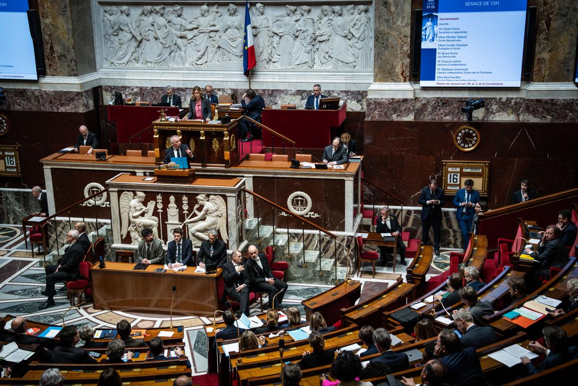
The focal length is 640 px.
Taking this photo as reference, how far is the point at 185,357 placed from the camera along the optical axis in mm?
7520

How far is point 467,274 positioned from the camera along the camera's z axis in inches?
348

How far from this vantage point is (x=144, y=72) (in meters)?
16.3

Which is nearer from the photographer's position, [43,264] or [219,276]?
[219,276]

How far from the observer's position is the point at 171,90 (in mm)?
15477

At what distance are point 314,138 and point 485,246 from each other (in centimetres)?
474

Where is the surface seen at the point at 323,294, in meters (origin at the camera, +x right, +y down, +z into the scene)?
(0.52, 1.51, 9.55)

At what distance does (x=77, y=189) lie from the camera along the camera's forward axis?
43.2 feet

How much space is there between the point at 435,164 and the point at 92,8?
30.6 ft

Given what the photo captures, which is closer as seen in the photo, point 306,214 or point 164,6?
point 306,214

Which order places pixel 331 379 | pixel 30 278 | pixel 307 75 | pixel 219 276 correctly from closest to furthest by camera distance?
pixel 331 379 → pixel 219 276 → pixel 30 278 → pixel 307 75

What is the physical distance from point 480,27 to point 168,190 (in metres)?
6.93

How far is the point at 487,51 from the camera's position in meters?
12.9

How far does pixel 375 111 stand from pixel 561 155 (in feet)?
12.4

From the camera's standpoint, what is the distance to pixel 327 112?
13.7 m

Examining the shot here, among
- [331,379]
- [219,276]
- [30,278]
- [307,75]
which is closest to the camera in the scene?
[331,379]

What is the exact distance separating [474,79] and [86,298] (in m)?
8.59

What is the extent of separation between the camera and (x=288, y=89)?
15586 mm

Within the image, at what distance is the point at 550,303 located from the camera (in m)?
7.51

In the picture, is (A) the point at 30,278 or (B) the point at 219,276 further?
(A) the point at 30,278

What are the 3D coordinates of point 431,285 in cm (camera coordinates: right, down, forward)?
(223, 144, 1002)

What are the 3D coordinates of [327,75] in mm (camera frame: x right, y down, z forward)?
(928, -2819, 15320)

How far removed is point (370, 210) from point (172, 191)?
14.2 ft
